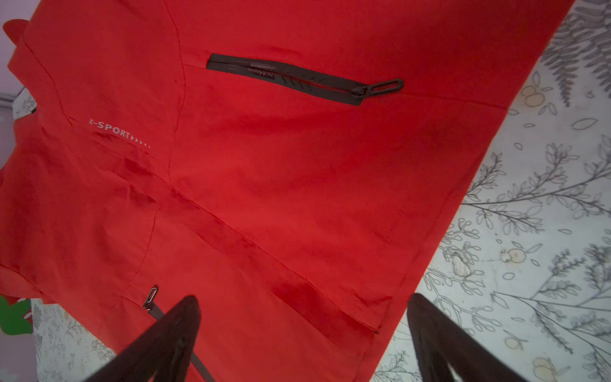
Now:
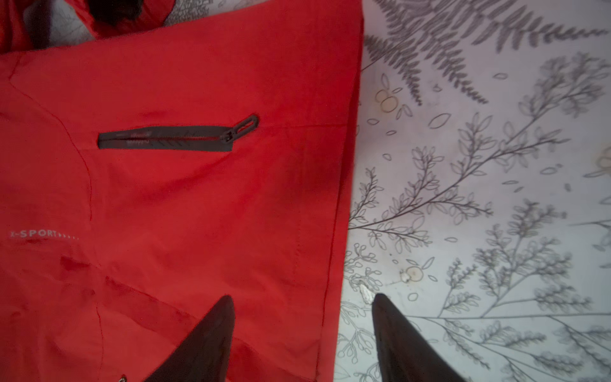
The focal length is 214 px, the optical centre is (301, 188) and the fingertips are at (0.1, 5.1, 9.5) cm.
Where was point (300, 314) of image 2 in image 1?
[383, 271]
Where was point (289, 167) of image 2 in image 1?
[421, 135]
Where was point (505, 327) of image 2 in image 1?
[600, 318]
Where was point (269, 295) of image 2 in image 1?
[356, 244]
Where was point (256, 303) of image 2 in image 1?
[339, 249]
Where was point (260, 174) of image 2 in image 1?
[384, 134]
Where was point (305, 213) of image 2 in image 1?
[420, 181]
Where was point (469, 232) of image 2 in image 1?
[586, 227]
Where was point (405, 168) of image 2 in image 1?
[535, 159]
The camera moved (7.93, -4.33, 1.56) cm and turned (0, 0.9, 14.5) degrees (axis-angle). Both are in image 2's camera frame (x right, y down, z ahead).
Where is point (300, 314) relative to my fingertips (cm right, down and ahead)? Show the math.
In image 1: (383, 271)
Lens distortion: small
Without the rotation = (383, 271) rotated by (0, -0.9, -14.5) degrees = (397, 248)
Disparity in x = 397 − 300 = 97 px
Pixels from centre = 397 − 301 = 96 px
Depth = (focal length × move right − pixels from centre × move ahead) ÷ disparity = (214 × 7.93 − 96 × 1.56) ÷ 97 = (1697.02 − 149.76) ÷ 97 = 1547.26 ÷ 97 = 16.0 cm
Right of the camera ≈ -0.1 cm
Down from the camera ≈ 8.8 cm
From the fingertips = (right, down, depth) − fingertips = (-0.1, 8.8, 16.0) − (0.1, 5.1, 9.5) = (-0.2, 3.7, 6.5) cm
Between the fingers? no
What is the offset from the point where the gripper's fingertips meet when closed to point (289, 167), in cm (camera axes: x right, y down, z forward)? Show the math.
In image 1: (421, 135)
Lens distortion: small
Without the rotation = (421, 135) rotated by (0, -0.9, -14.5) degrees = (400, 108)
Disparity in x = 400 − 289 = 111 px
Pixels from centre = 400 − 301 = 99 px
Depth = (focal length × move right − pixels from centre × move ahead) ÷ disparity = (214 × 7.93 − 99 × 1.56) ÷ 111 = (1697.02 − 154.44) ÷ 111 = 1542.58 ÷ 111 = 13.9 cm
Right of the camera ≈ -0.8 cm
Down from the camera ≈ -1.2 cm
From the fingertips = (right, down, depth) − fingertips = (-0.8, -1.2, 13.9) − (0.1, 5.1, 9.5) = (-0.9, -6.3, 4.4) cm
Between the fingers? no
